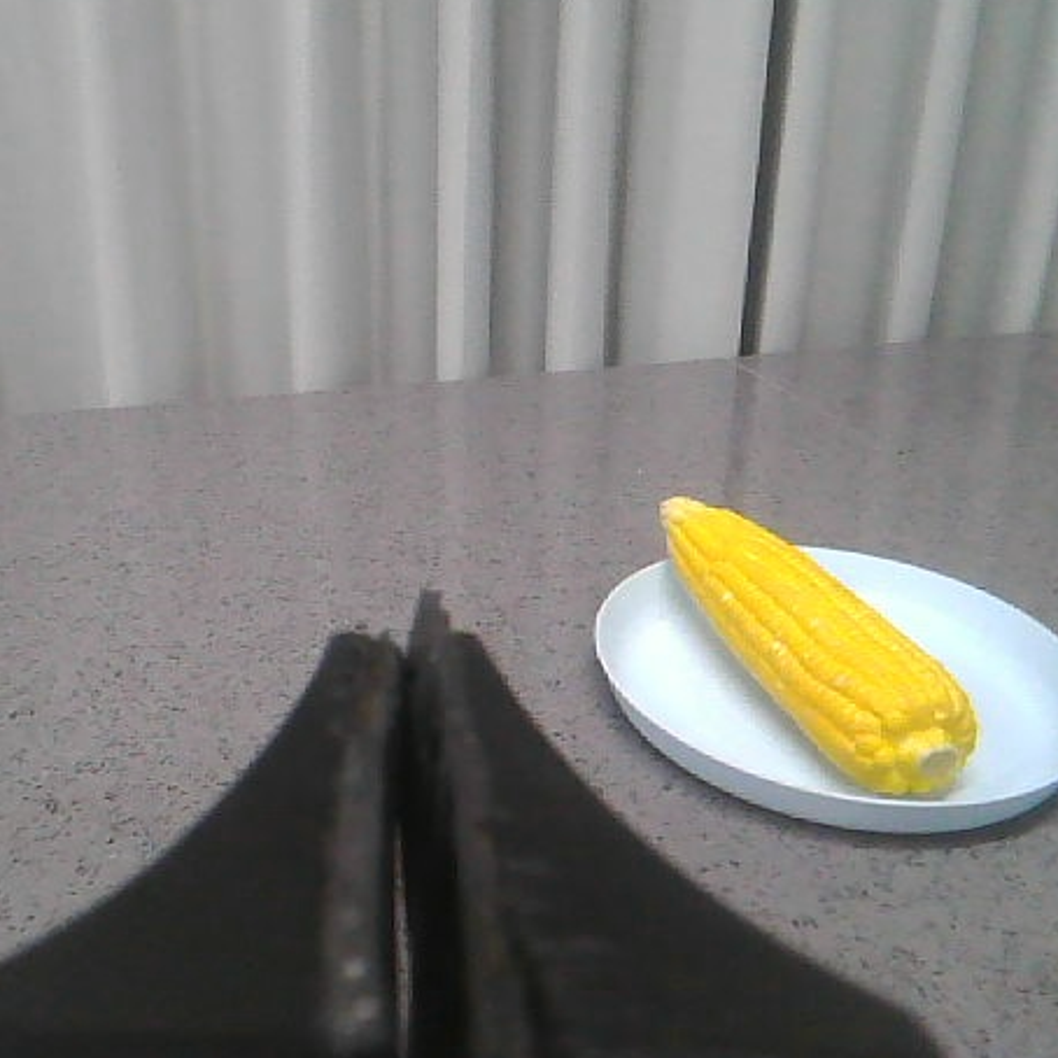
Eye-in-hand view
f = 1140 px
Query: Estimate the corn at pixel (x=870, y=697)'s real width, not how big it looks in the image.
Result: approximately 5 cm
Query: For this photo, is the corn at pixel (x=870, y=697) or the plate at pixel (x=679, y=681) closer to the camera?
Result: the corn
